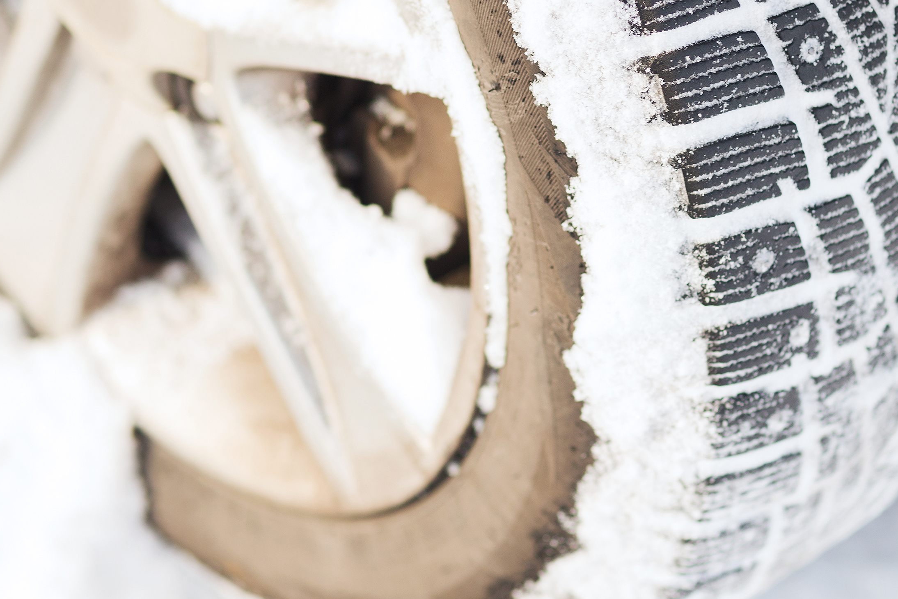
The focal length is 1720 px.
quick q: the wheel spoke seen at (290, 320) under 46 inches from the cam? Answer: Yes.
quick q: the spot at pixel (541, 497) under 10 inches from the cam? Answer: No.
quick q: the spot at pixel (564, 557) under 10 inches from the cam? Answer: No.
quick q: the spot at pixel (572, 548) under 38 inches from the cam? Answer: Yes.
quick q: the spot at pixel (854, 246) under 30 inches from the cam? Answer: Yes.
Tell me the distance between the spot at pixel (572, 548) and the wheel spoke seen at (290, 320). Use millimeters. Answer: About 140 millimeters.
